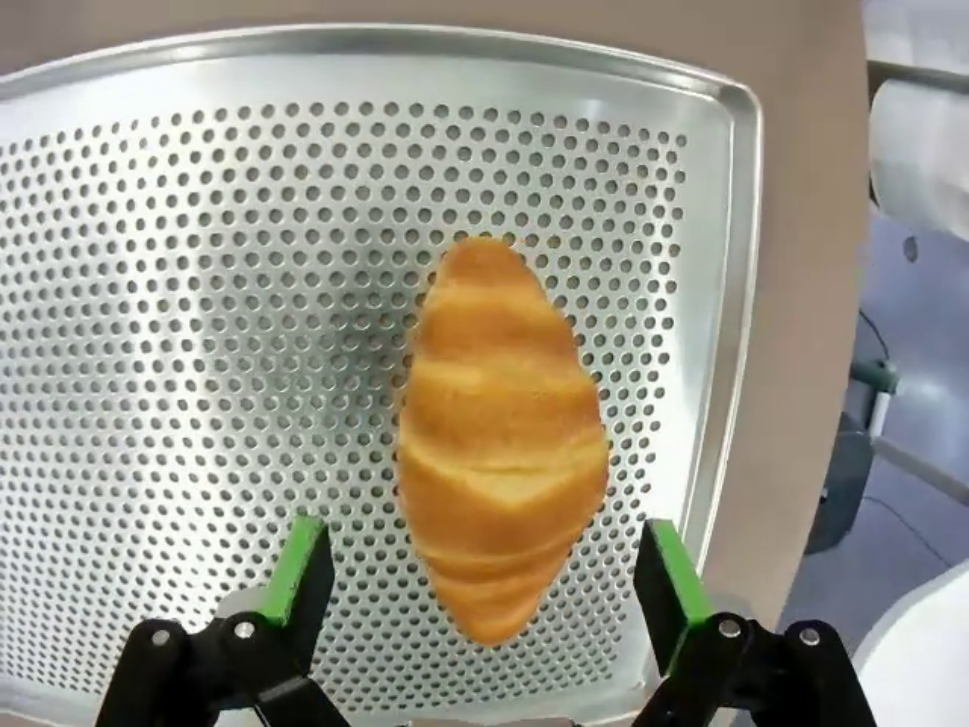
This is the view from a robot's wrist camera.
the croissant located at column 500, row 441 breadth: 2.6 inches
